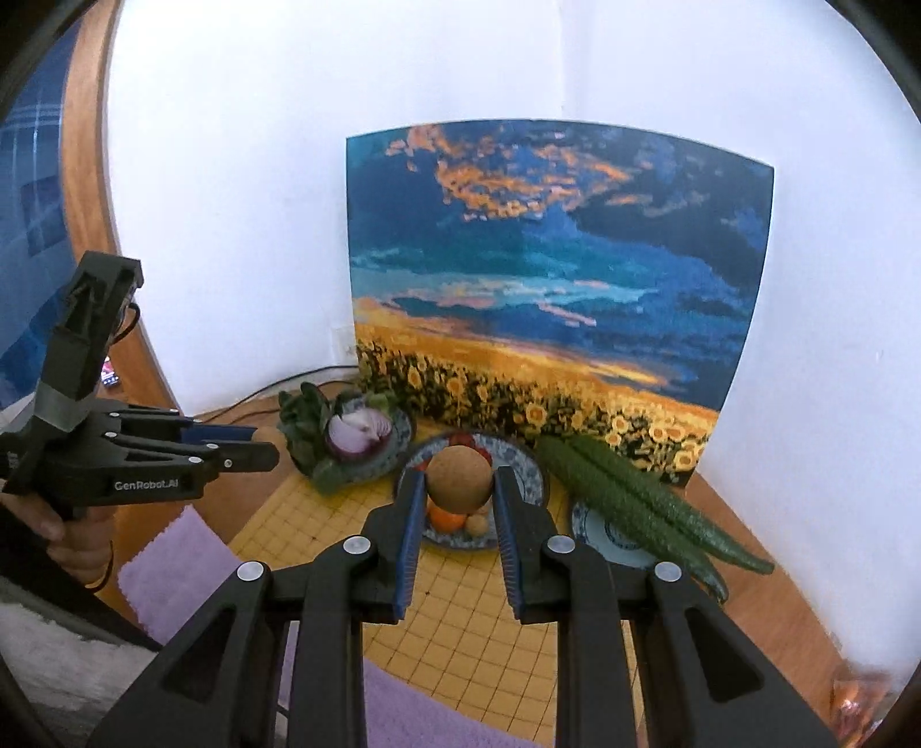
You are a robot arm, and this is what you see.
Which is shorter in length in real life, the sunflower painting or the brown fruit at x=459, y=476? The brown fruit.
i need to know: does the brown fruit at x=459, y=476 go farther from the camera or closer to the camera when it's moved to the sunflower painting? Farther.
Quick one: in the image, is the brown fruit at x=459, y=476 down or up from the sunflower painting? Down.
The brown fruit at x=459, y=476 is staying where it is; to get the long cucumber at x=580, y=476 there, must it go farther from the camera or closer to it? Closer.
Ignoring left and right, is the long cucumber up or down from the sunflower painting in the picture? Down.
